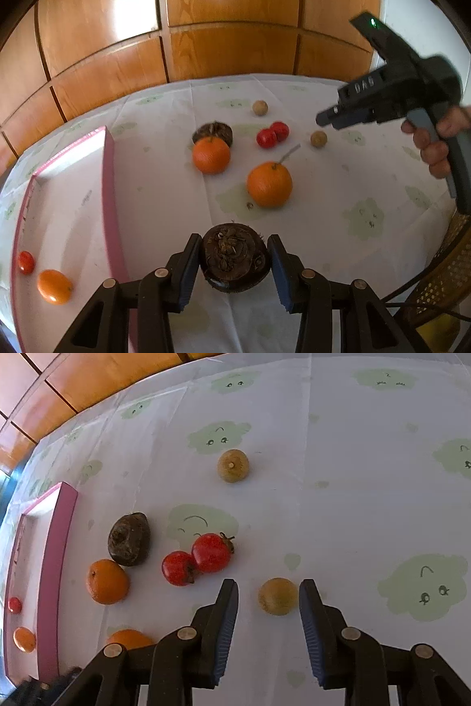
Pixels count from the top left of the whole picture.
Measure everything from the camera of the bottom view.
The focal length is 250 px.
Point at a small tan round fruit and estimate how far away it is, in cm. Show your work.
Pixel: (276, 595)
Edge pixels: (276, 616), (278, 577)
Size in the image = √((278 − 276)² + (616 − 577)²) = 39 px
Real size ≈ 2.4 cm
Distance from the camera = focal length × real size ÷ size in the image = 250 × 2.4 ÷ 39 = 15.4 cm
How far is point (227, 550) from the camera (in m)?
0.168
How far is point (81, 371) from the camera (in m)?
0.351
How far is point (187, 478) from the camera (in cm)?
22.4
